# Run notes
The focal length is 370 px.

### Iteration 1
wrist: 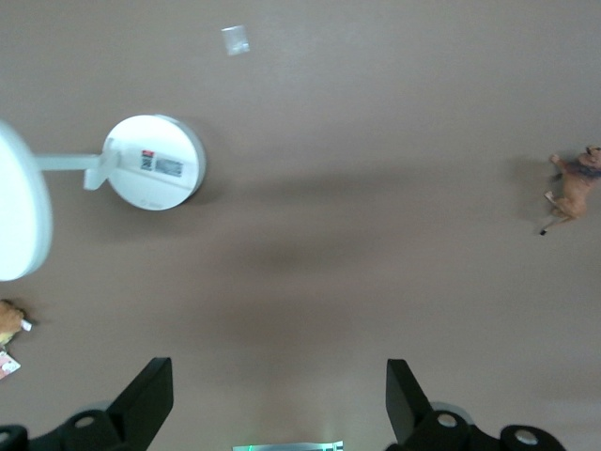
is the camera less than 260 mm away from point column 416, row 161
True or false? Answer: False.
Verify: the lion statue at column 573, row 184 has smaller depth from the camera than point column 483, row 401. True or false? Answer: True.

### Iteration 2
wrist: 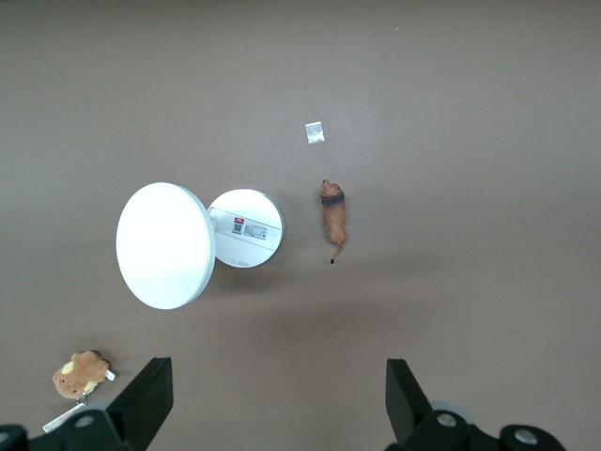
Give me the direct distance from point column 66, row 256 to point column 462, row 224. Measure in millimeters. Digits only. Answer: 632
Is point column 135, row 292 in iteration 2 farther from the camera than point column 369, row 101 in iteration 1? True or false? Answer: False.
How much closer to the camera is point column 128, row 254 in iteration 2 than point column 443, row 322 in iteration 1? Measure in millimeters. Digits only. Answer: 212
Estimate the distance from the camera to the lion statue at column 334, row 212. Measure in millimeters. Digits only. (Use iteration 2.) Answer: 509
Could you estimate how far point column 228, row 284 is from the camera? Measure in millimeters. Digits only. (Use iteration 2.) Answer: 581
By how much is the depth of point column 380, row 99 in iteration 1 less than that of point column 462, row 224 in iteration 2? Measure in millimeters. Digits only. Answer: 103
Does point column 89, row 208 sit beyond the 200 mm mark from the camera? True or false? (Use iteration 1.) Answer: True.
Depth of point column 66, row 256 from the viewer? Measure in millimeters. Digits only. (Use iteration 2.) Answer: 584
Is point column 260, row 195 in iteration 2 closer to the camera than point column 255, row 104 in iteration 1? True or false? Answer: False.
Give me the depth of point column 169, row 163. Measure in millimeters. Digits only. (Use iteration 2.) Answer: 563
